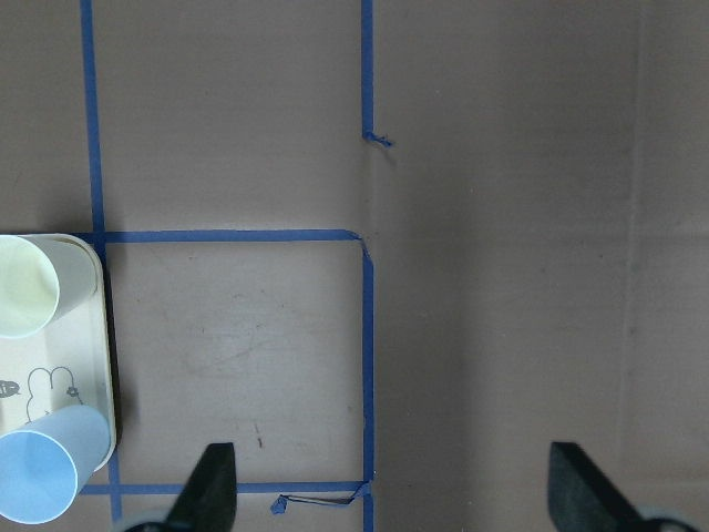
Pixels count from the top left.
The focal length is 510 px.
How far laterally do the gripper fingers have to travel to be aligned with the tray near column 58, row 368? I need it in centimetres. The side offset from the fingertips to the tray near column 58, row 368 works out to 29.1 centimetres to the left.
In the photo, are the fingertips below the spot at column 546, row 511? No.
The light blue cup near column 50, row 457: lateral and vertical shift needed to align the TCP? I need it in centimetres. Lining the jaws up with the light blue cup near column 50, row 457 requires a translation of 29.2 centimetres to the left and 14.7 centimetres down.
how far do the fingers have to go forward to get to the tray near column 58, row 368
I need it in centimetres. Looking down the gripper's axis, the fingertips are behind the tray near column 58, row 368 by 30.4 centimetres.
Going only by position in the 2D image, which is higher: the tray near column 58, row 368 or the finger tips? The tray near column 58, row 368 is higher in the 2D image.
